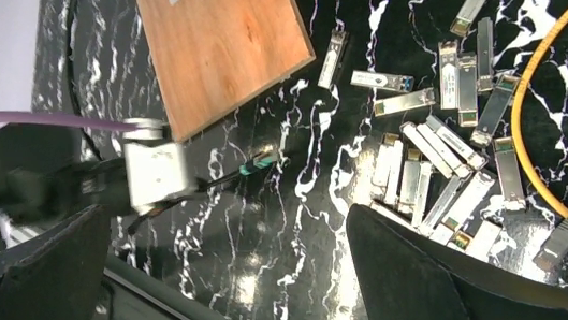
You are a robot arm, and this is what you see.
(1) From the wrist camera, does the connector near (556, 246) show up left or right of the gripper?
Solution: Confirmed: right.
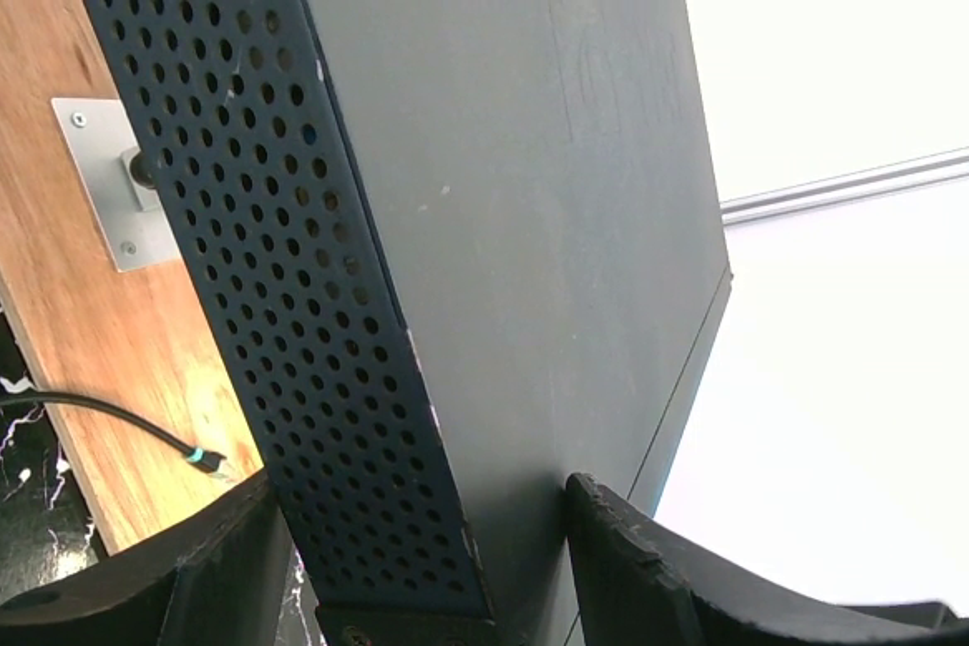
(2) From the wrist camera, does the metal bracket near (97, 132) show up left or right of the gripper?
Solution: Confirmed: left.
